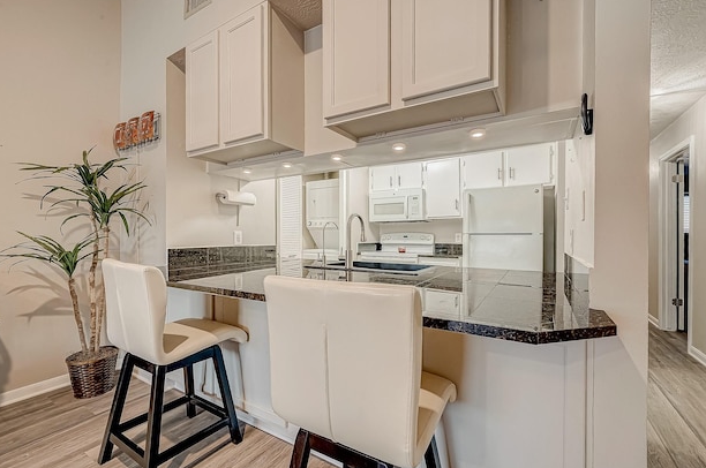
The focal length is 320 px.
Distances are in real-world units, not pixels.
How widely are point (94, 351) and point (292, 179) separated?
212cm

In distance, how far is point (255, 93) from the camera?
1.83 meters

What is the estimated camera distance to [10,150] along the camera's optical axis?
224 centimetres

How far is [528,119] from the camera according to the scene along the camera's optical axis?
140 centimetres

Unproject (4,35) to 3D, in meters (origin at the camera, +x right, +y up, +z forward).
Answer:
(-2.41, 1.38, 2.22)

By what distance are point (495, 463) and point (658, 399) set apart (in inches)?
76.0

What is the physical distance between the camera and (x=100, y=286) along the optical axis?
2600 mm

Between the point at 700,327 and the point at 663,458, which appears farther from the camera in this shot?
the point at 700,327

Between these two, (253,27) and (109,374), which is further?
(109,374)

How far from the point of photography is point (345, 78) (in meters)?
1.53

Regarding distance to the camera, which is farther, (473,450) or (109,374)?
(109,374)

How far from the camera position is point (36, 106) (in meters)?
2.36

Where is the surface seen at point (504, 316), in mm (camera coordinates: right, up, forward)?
(455, -248, 938)

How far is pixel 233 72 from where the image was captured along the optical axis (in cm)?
193

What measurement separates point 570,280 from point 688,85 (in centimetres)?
262

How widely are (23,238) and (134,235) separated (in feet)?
2.16

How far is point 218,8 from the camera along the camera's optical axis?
2.11 metres

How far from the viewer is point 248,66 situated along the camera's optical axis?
6.10 ft

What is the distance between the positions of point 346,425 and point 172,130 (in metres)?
2.35

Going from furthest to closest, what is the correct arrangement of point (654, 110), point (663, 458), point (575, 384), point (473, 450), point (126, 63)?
1. point (654, 110)
2. point (126, 63)
3. point (663, 458)
4. point (473, 450)
5. point (575, 384)

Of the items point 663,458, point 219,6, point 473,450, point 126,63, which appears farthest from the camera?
point 126,63

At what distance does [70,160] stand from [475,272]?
124 inches

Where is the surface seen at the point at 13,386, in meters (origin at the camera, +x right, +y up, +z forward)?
(-2.35, -1.06, 2.20)
